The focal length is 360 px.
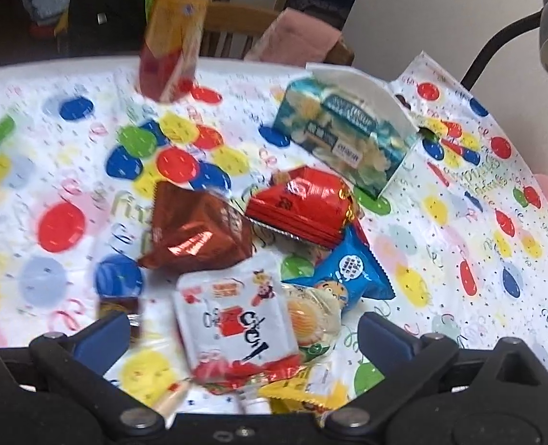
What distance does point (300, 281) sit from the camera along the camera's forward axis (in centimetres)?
27.6

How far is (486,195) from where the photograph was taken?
52.1 cm

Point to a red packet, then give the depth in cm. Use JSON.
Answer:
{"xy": [301, 201], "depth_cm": 28.9}

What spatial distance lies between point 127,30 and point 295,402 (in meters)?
1.82

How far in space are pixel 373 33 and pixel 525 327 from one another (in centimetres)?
96.6

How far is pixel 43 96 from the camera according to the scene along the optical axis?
35.1cm

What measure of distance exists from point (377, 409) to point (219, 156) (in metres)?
0.34

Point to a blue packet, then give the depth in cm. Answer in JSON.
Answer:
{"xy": [345, 270], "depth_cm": 26.4}

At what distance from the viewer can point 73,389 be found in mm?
61

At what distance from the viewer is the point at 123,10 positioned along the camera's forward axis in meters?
1.40

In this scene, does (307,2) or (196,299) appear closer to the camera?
(196,299)

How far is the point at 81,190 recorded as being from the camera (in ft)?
0.93

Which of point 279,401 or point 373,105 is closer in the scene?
point 279,401

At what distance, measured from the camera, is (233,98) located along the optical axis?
461mm

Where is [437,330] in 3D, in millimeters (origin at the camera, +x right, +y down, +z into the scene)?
(162, 104, 315)

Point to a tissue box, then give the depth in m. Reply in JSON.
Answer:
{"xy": [345, 134], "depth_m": 0.386}

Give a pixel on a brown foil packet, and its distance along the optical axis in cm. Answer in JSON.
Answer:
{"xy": [195, 230], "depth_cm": 23.7}

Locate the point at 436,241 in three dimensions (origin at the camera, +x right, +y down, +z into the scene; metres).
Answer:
(0.193, 0.021, 0.396)

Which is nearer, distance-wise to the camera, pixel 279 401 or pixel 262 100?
pixel 279 401

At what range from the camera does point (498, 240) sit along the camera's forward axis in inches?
17.83

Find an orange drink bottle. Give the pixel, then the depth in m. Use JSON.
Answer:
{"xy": [176, 29], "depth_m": 0.344}

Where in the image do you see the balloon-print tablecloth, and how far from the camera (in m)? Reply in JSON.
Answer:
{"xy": [12, 191], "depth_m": 0.257}

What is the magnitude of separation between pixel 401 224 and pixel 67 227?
0.34 meters
